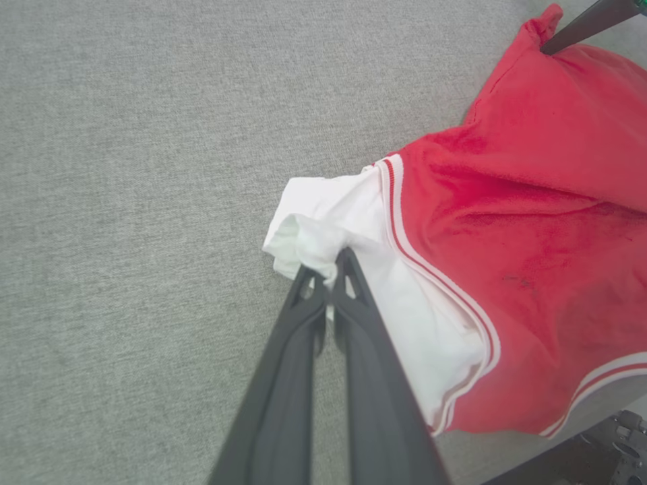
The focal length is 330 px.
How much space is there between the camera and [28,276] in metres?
0.16

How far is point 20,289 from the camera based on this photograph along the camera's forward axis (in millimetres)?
154

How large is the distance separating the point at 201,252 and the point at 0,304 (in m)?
0.09

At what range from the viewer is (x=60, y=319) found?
6.06 inches

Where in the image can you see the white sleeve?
(344, 216)

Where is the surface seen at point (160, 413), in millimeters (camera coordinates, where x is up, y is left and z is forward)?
(-78, 73, 152)

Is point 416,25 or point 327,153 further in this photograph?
point 416,25

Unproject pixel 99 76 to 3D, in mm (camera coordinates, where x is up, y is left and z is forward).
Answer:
(97, 131, 192)

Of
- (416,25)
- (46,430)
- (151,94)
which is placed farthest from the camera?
(416,25)

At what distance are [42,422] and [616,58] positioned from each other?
456 mm

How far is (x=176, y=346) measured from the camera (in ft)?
0.52

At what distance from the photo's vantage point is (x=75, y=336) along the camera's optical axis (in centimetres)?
15.3

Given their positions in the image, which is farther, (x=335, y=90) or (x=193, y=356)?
(x=335, y=90)

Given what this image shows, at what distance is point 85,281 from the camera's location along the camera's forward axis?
15.9 centimetres

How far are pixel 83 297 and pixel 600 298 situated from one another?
0.976ft

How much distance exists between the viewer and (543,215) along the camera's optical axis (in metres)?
0.22

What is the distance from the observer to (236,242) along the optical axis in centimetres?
17.3
